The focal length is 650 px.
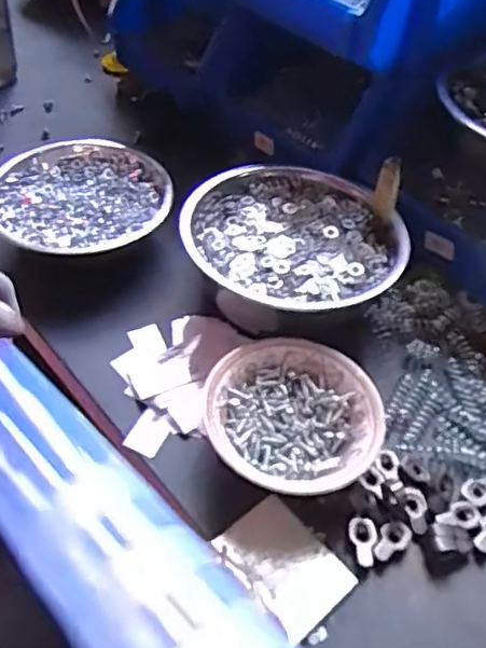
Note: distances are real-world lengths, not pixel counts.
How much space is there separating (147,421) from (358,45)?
0.364 metres

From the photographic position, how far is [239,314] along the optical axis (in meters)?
0.557

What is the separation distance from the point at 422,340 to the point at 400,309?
1.27 inches

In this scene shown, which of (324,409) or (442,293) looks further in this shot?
(442,293)

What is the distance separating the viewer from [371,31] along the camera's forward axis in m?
0.535

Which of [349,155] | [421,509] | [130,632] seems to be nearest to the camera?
[130,632]

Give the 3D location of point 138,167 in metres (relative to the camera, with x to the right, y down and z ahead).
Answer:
(-0.105, -0.158, 0.634)

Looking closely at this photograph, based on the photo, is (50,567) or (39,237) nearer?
(50,567)

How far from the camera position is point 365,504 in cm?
45.8

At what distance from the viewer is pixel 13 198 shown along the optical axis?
59.0 cm

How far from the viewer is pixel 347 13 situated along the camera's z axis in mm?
524

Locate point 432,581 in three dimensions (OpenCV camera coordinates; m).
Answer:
(0.118, 0.158, 0.435)

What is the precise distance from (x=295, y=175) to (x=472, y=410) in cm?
25.5

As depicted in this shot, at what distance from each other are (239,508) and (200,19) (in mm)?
507

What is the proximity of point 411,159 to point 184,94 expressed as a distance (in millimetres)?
277

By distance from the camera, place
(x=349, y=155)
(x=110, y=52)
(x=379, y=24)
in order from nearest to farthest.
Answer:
(x=379, y=24), (x=349, y=155), (x=110, y=52)

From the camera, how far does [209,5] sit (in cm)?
65.8

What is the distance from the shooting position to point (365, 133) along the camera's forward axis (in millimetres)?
585

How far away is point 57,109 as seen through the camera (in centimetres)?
77.8

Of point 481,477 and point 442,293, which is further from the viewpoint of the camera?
point 442,293

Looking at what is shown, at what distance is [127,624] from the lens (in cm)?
24.7

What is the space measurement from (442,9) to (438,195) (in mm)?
176

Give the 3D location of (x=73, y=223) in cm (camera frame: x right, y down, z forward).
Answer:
(-15.3, -9.1, 57.2)
